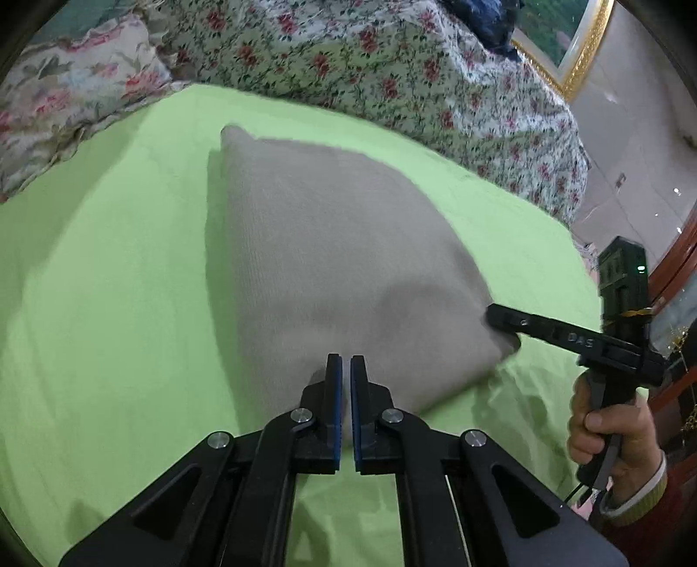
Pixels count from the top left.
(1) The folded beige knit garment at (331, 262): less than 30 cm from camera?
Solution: Yes
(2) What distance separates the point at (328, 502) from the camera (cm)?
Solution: Approximately 11.2 cm
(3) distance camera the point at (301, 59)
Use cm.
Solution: Approximately 34.5 cm
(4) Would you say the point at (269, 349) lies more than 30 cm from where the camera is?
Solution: No
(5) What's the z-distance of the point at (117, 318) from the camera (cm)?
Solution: Approximately 12.5 cm
